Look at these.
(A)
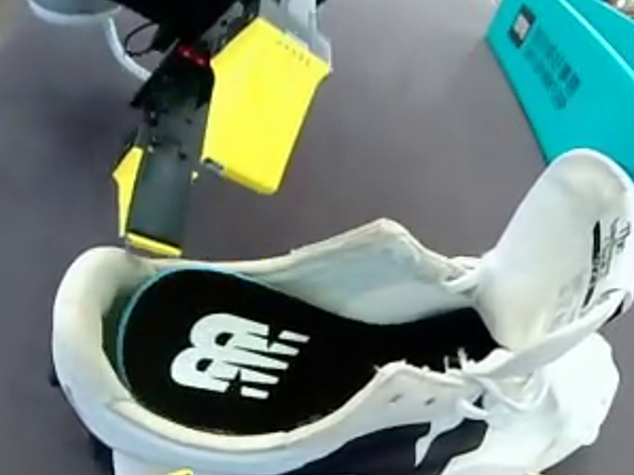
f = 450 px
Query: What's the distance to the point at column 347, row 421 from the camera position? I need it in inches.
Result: 5.1 in.
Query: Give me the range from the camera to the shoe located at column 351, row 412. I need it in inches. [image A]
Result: 5.0 in.
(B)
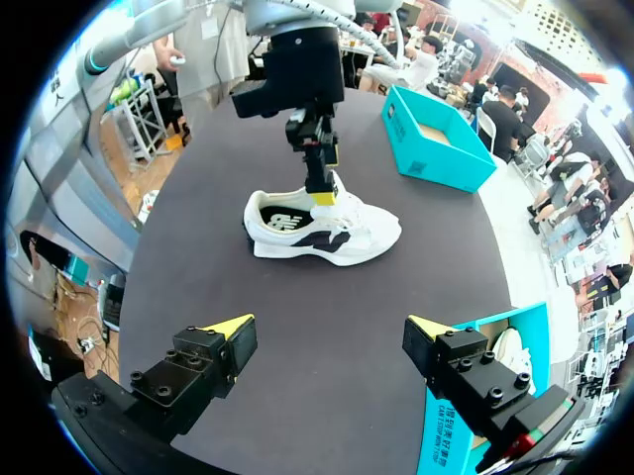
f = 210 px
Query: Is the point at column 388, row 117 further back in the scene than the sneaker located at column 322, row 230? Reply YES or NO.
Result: YES.
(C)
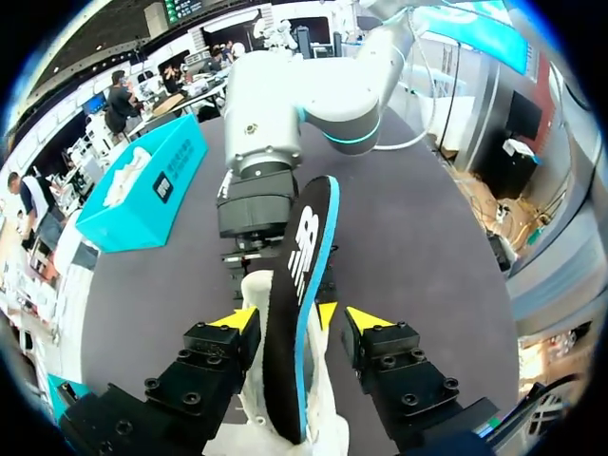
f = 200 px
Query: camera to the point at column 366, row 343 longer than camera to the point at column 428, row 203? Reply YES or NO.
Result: NO.
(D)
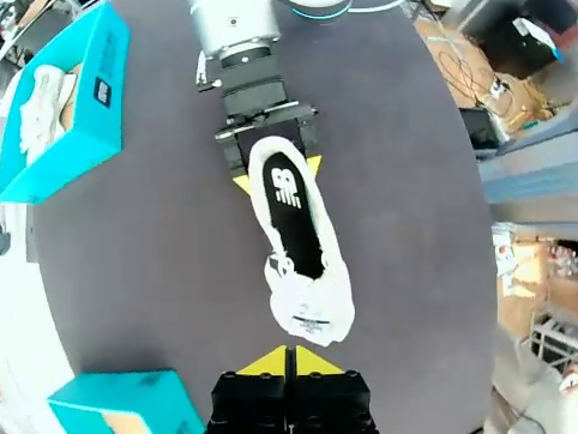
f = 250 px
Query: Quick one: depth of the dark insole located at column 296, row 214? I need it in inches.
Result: 13.4 in.
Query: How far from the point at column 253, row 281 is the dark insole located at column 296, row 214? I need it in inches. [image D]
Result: 4.9 in.
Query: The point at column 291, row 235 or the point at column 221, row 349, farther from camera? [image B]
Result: The point at column 291, row 235.
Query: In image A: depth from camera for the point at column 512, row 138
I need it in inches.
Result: 17.0 in.
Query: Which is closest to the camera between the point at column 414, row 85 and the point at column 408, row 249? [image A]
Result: The point at column 408, row 249.
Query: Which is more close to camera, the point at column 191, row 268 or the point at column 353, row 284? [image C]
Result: The point at column 353, row 284.
